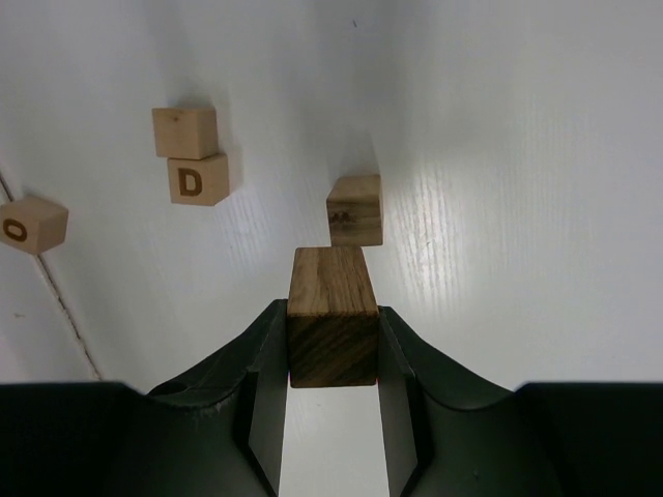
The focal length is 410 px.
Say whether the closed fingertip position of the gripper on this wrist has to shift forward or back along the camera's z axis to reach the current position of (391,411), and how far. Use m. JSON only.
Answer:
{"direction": "back", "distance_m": 0.045}

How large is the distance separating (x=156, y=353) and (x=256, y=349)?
0.300 m

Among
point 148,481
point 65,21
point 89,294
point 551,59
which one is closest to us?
point 148,481

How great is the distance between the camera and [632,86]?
23.9 cm

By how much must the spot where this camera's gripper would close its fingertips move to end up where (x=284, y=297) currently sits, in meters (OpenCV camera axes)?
(-0.040, 0.013, 0.169)

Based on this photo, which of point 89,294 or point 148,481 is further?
point 89,294

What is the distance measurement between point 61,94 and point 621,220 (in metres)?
0.389

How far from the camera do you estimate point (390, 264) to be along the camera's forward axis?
298mm

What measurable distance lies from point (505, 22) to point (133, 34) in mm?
230

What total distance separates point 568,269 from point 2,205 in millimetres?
402

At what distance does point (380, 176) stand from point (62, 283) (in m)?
0.278

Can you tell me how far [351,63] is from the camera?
0.824 ft

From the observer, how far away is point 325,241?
0.297 metres

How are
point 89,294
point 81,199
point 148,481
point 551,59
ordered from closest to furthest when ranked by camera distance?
point 148,481 → point 551,59 → point 81,199 → point 89,294

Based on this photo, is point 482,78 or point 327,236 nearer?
point 482,78

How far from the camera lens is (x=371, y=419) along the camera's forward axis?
1.160 ft

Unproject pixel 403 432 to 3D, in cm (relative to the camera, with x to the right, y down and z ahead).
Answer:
(1.3, 3.7, 8.4)

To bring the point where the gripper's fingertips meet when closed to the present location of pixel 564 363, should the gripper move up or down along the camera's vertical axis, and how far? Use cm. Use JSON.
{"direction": "down", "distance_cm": 6.4}

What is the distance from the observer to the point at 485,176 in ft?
0.877

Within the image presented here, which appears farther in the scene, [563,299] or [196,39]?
[563,299]

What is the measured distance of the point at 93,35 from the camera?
0.860 feet

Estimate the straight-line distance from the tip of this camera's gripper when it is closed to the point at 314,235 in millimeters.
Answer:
152

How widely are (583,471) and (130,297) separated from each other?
1.184 ft

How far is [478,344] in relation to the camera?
0.314 m

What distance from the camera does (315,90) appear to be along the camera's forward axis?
10.22 inches

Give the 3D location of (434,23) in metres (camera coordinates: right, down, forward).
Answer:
(0.056, -0.136, 0.238)

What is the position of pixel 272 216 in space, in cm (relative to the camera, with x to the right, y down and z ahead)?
(-4.8, -2.7, 29.5)
